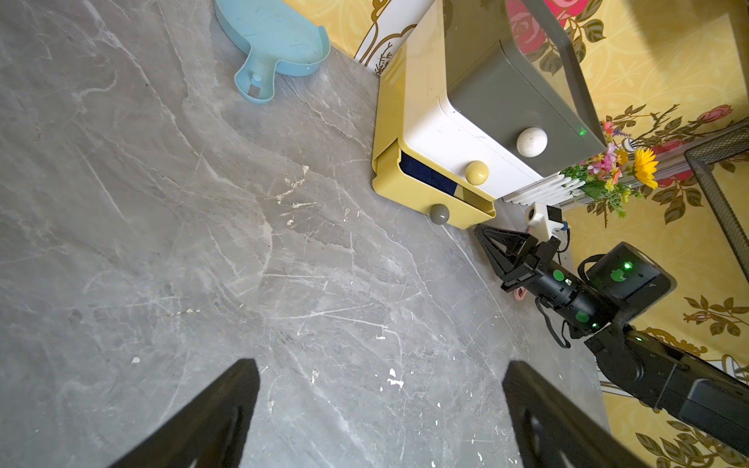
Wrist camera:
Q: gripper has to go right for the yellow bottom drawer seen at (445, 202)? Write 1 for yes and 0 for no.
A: 1
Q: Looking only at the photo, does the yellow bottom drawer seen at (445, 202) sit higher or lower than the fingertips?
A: Higher
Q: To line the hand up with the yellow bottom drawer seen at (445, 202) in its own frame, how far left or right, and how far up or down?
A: Right: 9.7 centimeters / down: 5.1 centimeters
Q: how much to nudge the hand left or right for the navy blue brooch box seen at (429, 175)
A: Right: 7.1 centimeters
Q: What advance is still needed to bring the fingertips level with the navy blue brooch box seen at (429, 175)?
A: 28.2 centimeters
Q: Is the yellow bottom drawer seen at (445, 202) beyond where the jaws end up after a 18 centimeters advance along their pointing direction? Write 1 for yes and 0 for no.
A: 1
